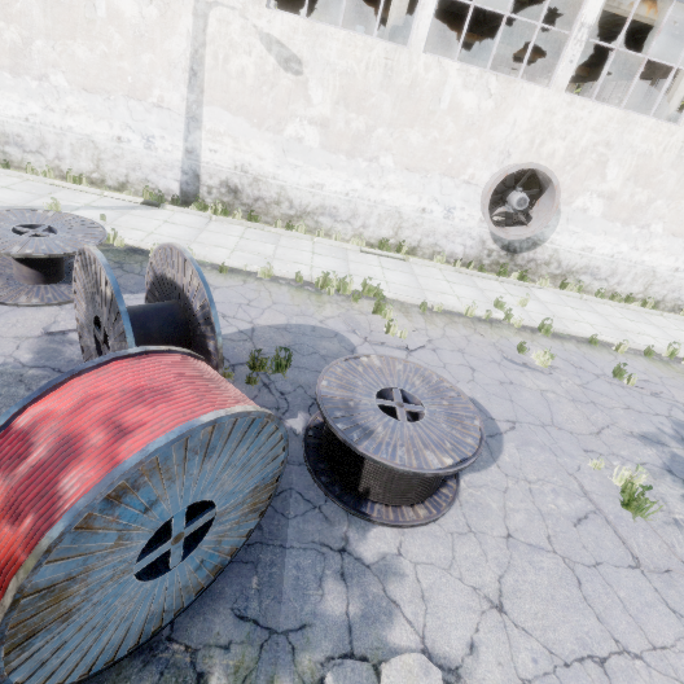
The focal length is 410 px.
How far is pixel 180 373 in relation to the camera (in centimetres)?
291

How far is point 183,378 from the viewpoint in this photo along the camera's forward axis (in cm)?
285

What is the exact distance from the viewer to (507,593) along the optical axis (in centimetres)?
436

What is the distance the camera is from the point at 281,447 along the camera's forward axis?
3474 mm

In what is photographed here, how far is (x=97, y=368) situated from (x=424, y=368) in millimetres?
4229

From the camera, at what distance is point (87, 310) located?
465cm

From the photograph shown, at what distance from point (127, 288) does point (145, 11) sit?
756 centimetres

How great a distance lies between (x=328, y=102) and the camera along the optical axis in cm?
1095

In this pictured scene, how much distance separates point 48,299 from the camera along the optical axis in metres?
6.61

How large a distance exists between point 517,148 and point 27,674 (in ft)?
45.1

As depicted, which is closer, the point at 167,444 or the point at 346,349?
the point at 167,444

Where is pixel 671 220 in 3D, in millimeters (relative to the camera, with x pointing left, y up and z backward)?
(-10477, 3885, -13029)

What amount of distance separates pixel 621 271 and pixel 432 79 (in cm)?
896

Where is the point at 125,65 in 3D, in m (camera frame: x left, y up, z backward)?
(5.64, 7.21, -10.34)

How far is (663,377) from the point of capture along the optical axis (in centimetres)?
981

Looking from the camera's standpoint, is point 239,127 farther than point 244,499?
Yes

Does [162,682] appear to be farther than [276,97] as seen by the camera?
No

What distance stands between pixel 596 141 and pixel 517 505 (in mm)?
11328

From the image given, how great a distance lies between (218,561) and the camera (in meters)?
3.60

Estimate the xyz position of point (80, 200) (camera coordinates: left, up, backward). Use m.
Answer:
(6.92, 3.79, -10.74)

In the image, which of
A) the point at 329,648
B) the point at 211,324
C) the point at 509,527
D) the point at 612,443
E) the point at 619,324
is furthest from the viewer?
the point at 619,324

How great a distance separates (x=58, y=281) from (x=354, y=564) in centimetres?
667

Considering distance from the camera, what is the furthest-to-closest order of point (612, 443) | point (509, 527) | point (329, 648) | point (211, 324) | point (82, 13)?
1. point (82, 13)
2. point (612, 443)
3. point (509, 527)
4. point (211, 324)
5. point (329, 648)
